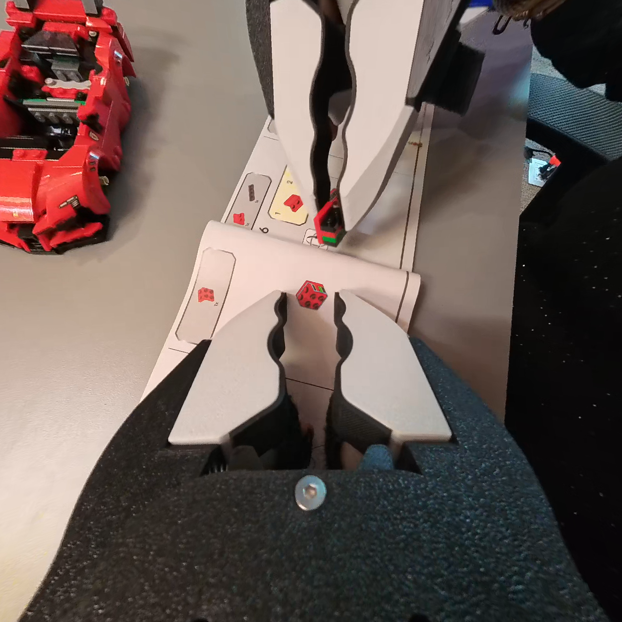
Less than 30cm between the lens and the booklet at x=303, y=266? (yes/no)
yes
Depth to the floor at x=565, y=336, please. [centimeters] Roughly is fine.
The camera is 16cm from the floor at x=565, y=336.
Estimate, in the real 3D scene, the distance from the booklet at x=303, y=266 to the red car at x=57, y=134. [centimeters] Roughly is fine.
Best guess: 16cm.
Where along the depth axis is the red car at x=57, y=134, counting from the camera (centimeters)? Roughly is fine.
Approximately 15cm.
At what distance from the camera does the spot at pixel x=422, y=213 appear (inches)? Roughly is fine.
The spot at pixel x=422, y=213 sits about 7in away.
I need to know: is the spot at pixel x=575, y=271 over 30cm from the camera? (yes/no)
no
